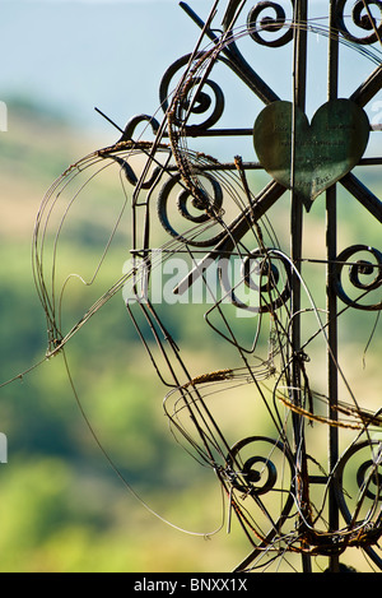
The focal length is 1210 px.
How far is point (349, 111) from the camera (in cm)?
139.1
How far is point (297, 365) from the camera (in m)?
1.356
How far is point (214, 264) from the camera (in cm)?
147.9
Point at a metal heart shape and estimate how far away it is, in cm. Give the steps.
Pixel: (311, 144)
Opposite edges: (257, 154), (368, 134)
Apparent size = sqrt((368 - 257)^2 + (154 - 134)^2) = 113 px
Physical size ≈ 13.0 cm
Depth = focal length * physical size / apparent size = 1210 * 13.0 / 113 = 139.2 cm
